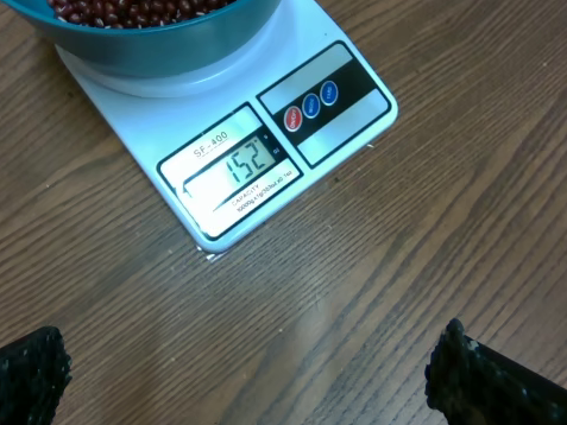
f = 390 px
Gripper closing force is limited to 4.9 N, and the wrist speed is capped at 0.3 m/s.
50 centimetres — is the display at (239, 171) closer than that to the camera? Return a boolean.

true

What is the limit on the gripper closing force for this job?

4.9 N

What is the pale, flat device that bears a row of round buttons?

A digital kitchen scale

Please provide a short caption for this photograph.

Weighing beans on a wooden table

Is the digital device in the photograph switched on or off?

It is switched on, as its screen is showing digits.

